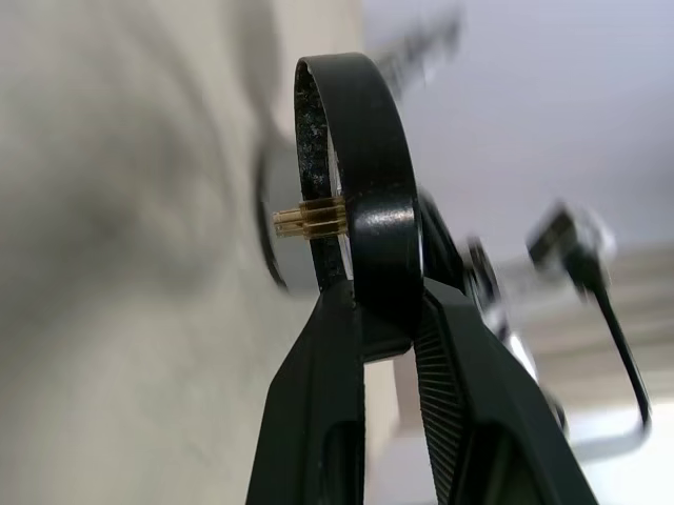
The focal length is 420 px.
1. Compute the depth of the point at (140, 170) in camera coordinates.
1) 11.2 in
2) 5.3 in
2)
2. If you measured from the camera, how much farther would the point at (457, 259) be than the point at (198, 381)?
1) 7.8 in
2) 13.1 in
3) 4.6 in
3)
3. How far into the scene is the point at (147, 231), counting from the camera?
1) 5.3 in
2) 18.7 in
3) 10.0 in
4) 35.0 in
1)
